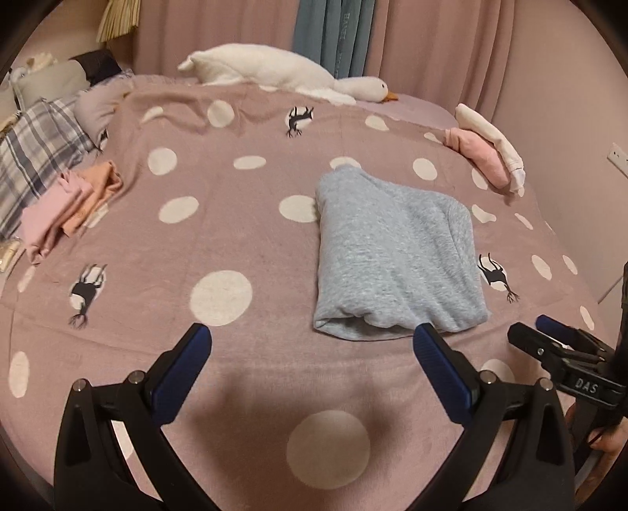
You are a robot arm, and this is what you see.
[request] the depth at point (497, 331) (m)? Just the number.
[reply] 0.234
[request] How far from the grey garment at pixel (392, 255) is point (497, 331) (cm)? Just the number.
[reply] 18.8
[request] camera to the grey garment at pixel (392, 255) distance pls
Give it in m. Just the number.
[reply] 0.229
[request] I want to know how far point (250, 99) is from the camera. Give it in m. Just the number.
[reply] 0.496
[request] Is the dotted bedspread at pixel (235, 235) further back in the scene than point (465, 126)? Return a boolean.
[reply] False
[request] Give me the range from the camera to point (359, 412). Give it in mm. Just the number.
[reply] 167
